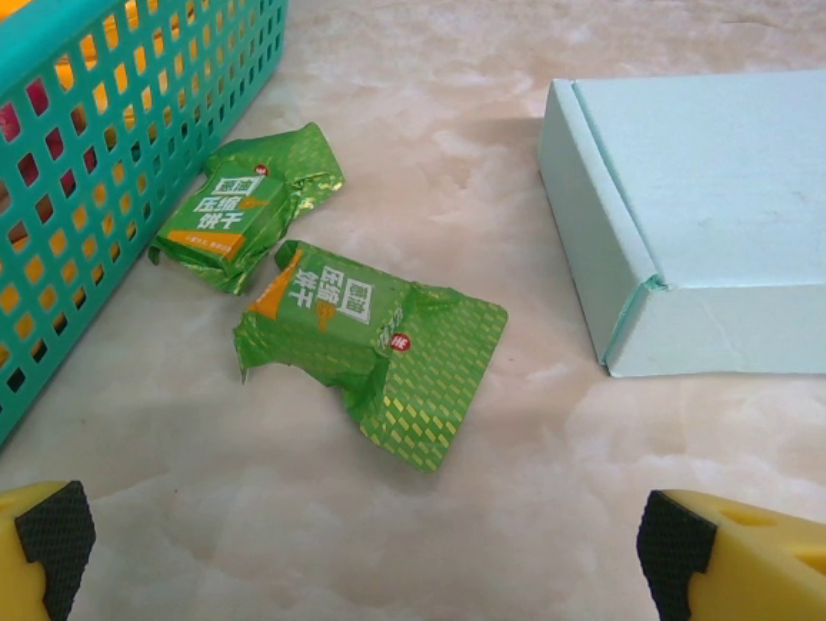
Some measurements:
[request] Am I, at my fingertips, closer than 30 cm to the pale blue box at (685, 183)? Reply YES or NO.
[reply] YES.
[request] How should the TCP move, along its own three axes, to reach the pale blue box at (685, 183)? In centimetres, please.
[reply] The hand-frame displacement from the fingertips to the pale blue box at (685, 183) is 9.7 cm to the right, 3.2 cm up and 9.9 cm forward.
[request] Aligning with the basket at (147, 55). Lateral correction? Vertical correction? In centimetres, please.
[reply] Jog 6.6 cm to the left and 6.7 cm up.
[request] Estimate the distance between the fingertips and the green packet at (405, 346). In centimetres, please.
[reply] 8.3 cm, roughly.
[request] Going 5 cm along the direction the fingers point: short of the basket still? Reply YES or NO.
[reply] YES.
